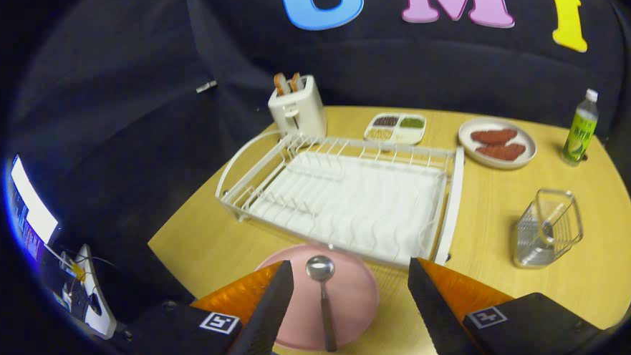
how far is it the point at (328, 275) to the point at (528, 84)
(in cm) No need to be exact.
80 cm.
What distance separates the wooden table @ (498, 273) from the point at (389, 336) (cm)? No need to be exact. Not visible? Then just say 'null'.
19 cm.
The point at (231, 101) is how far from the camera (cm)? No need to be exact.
97 cm.
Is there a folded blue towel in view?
No.
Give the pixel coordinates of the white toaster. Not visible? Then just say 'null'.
(298, 107)
